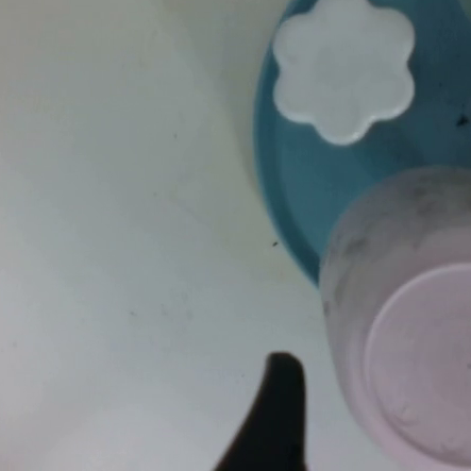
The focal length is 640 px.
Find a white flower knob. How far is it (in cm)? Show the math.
Location: (341, 53)
Opposite edges: (279, 65), (407, 65)
Span in pixels = 407 - 279 = 128 px
Real span ≈ 2.9 cm
Distance = focal length * real span / span in pixels = 640 * 2.9 / 128 = 14.5 cm
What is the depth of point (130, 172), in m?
0.307
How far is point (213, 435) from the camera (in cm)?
31.3
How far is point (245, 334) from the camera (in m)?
0.304
